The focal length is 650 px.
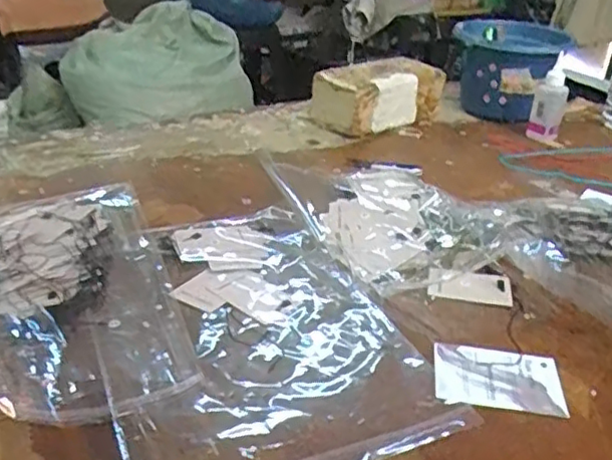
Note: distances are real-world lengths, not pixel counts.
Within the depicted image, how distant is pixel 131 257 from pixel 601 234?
499 mm

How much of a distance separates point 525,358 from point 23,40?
195.5cm

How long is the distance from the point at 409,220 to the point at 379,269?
8.8 cm

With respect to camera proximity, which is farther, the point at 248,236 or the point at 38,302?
the point at 248,236

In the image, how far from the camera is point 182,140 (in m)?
0.92

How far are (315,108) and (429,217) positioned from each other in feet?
1.14

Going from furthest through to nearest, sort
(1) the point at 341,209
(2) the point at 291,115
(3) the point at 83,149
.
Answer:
(2) the point at 291,115 → (3) the point at 83,149 → (1) the point at 341,209

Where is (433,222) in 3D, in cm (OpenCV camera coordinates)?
(13.9, -0.8, 70.5)

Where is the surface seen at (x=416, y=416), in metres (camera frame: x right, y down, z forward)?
(0.084, 0.140, 0.489)

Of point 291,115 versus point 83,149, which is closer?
point 83,149

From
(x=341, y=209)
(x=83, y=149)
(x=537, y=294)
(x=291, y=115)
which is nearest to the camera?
(x=537, y=294)

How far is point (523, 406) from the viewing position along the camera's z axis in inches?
20.02

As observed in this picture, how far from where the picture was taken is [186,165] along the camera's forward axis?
0.84 meters

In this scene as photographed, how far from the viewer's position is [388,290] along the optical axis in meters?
0.62

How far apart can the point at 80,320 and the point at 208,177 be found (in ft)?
1.01

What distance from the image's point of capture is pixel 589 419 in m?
0.50

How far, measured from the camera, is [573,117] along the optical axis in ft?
3.65

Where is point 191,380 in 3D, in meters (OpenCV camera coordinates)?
(-0.087, 0.114, 0.493)

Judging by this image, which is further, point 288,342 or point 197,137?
point 197,137

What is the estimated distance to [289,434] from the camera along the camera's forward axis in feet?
1.53

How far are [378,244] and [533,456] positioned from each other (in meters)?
0.27

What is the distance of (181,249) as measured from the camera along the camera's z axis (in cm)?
66.7

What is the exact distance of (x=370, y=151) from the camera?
0.94 meters
